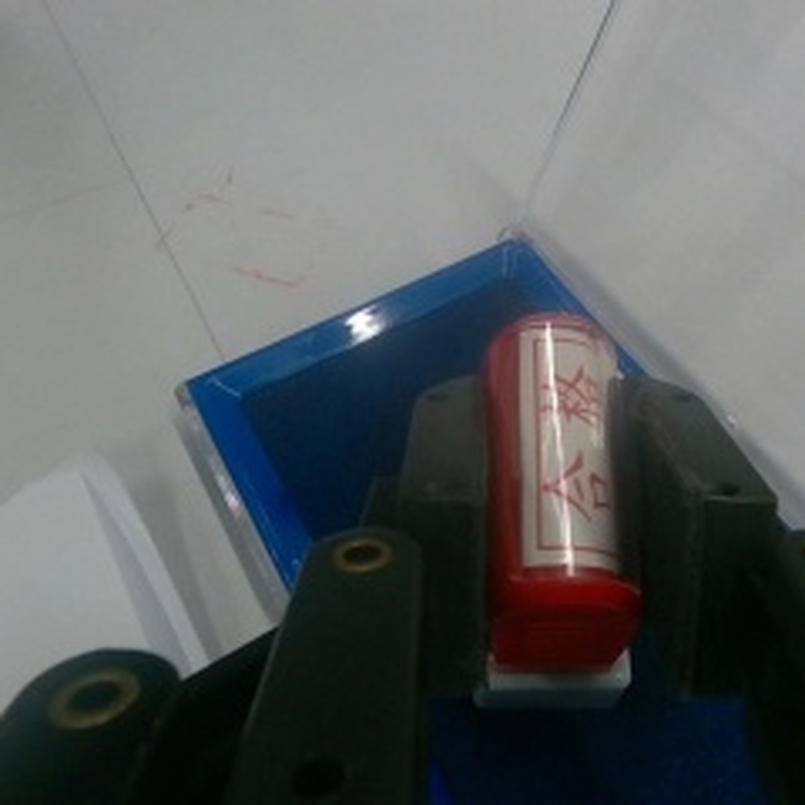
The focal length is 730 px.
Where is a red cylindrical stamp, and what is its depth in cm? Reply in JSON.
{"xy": [565, 602], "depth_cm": 8.2}
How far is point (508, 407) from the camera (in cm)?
9.7
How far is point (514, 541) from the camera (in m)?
0.086
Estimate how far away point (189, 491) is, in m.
0.154
